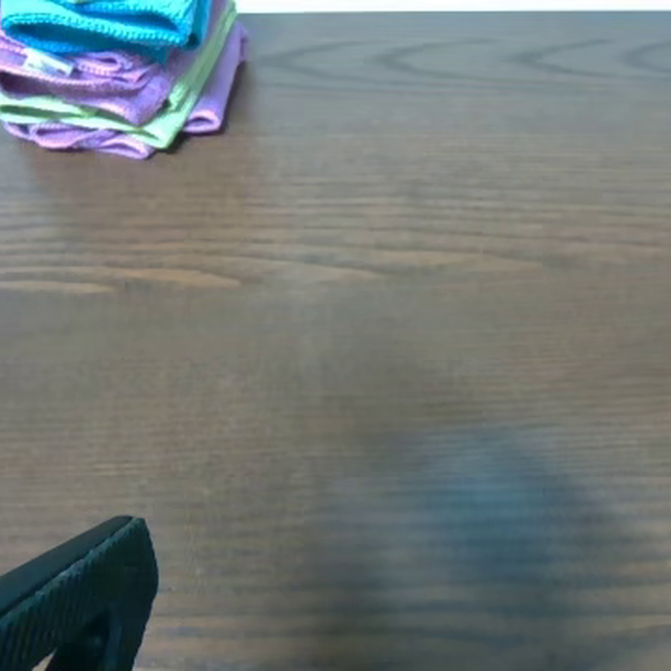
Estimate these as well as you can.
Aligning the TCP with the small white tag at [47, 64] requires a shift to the left.
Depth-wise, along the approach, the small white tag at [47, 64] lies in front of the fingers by twenty-eight centimetres.
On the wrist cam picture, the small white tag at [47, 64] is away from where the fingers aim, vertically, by six centimetres up.
